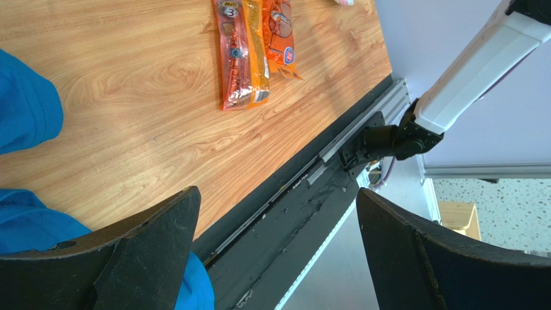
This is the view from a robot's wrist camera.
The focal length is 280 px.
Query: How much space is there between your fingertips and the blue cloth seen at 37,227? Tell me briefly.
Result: 7.5 inches.
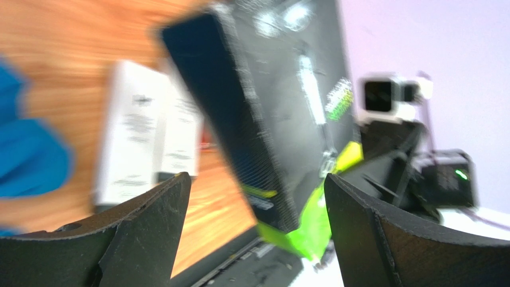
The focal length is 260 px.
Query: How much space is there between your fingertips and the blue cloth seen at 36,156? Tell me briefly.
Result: 8.4 inches.
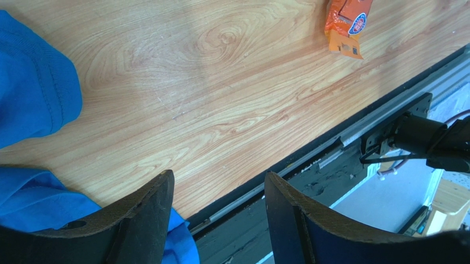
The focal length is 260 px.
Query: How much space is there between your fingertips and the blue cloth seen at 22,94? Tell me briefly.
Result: 4.7 inches.
